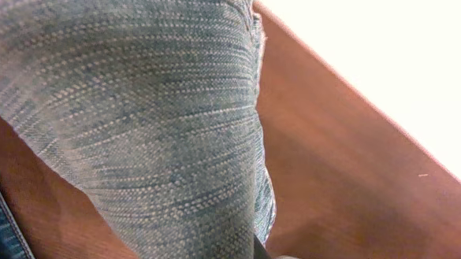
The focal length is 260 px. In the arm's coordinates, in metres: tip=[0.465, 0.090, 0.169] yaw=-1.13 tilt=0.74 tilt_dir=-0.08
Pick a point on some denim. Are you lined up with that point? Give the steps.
Denim: pixel (118, 79)
Where the gripper would land if lowered straight down: (134, 203)
Gap right in the picture ≈ -0.037 m
Gap up in the picture ≈ 0.043 m
Picture right, in the arm's axes = (cos(yaw), sin(yaw)) = (cos(-1.13), sin(-1.13)) = (0.427, -0.904)
Picture up, in the arm's axes = (-sin(yaw), cos(yaw)) = (0.904, 0.427)
Move = gap right × picture right + gap up × picture up = -0.037 × (0.427, -0.904) + 0.043 × (0.904, 0.427) = (0.023, 0.052) m
New position = tip + move = (0.465, 0.090) + (0.023, 0.052) = (0.488, 0.142) m
Length of the move = √(0.023² + 0.052²) = 0.057 m
Lined up (within 0.02 m)? 0.057 ≥ 0.02, so no
